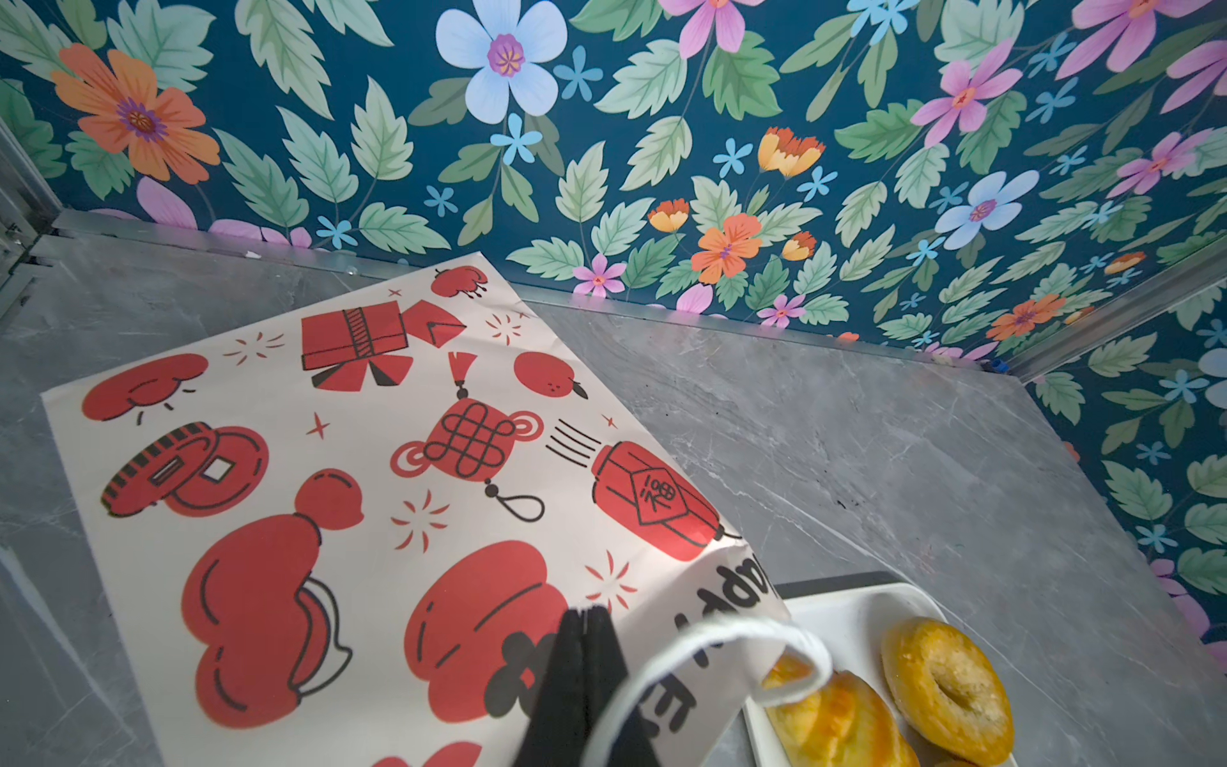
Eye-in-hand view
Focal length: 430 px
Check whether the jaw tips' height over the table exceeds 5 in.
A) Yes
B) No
A
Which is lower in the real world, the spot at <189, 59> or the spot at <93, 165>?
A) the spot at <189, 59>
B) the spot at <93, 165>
B
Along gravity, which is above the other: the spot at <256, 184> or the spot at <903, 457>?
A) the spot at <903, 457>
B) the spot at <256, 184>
B
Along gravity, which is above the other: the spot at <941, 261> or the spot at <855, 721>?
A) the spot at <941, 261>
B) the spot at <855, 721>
A
